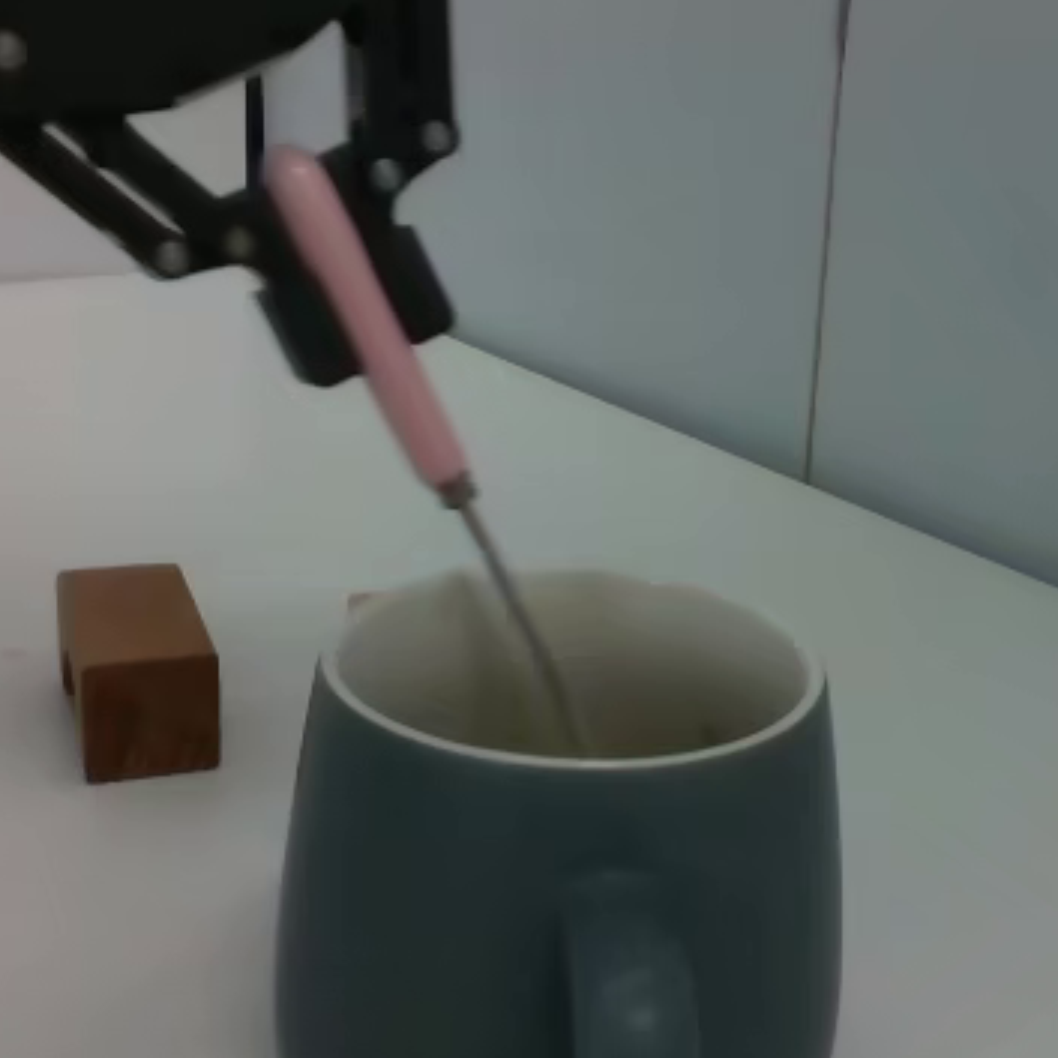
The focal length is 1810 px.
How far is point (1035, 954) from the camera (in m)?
0.373
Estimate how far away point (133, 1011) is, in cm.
33.2
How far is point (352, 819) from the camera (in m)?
0.259
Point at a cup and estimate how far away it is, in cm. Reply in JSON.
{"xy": [517, 951], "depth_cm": 24.6}
